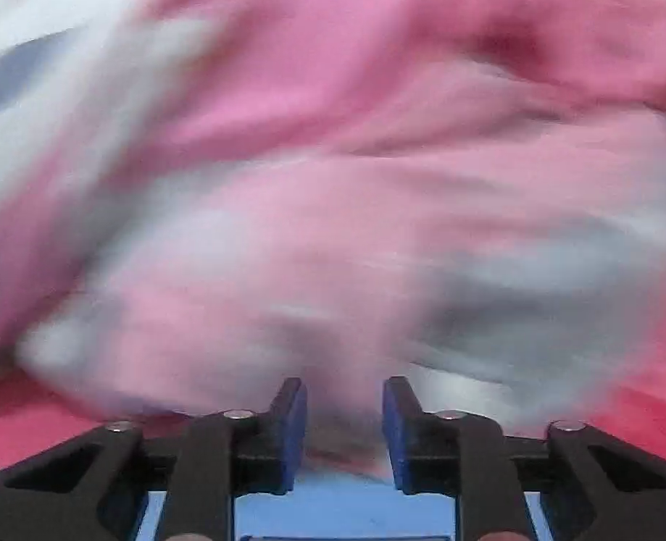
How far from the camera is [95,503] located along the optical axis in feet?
0.205

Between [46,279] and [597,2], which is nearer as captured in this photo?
[46,279]

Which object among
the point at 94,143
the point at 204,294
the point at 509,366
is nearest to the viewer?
the point at 204,294

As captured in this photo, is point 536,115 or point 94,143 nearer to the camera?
point 94,143

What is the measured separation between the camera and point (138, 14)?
36.0 centimetres

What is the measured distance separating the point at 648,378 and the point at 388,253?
0.201m

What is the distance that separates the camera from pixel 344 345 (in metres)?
0.269

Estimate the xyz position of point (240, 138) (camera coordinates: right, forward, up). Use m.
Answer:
(-0.073, 0.410, 0.103)

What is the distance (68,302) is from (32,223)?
65 mm

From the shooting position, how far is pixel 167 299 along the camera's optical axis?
261mm

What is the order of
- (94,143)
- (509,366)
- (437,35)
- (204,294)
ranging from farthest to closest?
(437,35) > (94,143) > (509,366) > (204,294)

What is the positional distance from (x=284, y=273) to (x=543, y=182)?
20.1 centimetres

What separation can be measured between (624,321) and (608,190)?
0.336ft

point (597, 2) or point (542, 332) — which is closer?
point (542, 332)

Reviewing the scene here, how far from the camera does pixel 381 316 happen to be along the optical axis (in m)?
0.277

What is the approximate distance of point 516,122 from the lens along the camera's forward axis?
1.621 feet

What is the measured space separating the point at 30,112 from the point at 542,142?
0.399 m

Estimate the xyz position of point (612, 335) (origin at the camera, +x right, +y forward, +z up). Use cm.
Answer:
(17.9, 31.4, -4.3)

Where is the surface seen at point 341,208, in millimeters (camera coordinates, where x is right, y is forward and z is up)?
(5, 289, 33)

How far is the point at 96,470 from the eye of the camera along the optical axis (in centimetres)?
7.2

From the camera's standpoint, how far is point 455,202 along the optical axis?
32.0 cm

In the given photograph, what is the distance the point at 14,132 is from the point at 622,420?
45.7cm

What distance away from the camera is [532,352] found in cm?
30.7
